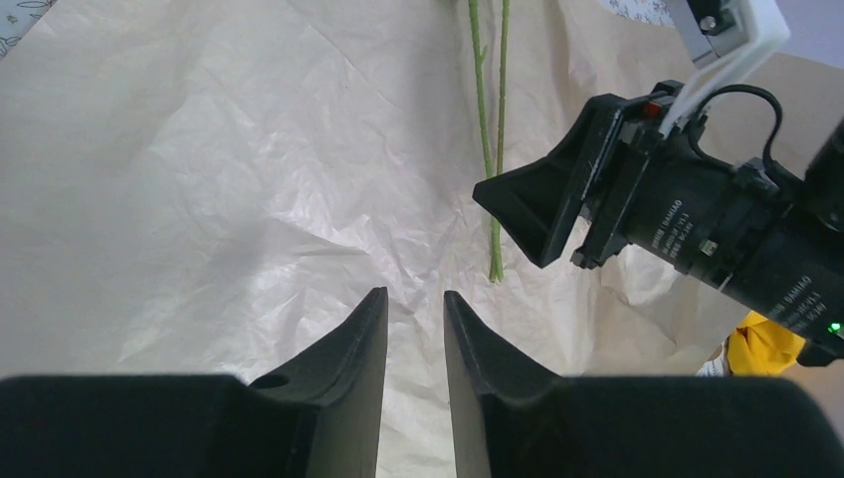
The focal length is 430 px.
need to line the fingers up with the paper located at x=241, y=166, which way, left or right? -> Left.
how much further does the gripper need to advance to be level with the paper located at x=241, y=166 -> 109 mm.
